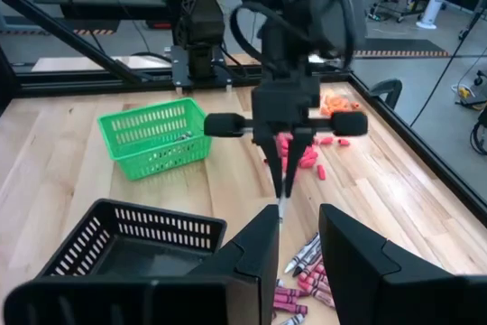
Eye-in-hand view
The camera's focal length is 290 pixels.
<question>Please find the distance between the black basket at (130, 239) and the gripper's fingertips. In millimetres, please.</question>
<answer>321 mm</answer>
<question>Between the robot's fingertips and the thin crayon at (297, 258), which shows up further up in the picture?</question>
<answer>the robot's fingertips</answer>
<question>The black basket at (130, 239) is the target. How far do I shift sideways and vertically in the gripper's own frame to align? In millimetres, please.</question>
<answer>190 mm to the left, then 156 mm down</answer>
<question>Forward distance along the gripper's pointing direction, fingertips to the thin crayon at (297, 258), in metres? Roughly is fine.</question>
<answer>0.20 m</answer>
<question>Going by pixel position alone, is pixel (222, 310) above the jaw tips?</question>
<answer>no</answer>
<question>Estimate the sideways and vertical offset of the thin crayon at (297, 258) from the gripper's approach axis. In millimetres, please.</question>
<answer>16 mm to the right, then 179 mm down</answer>
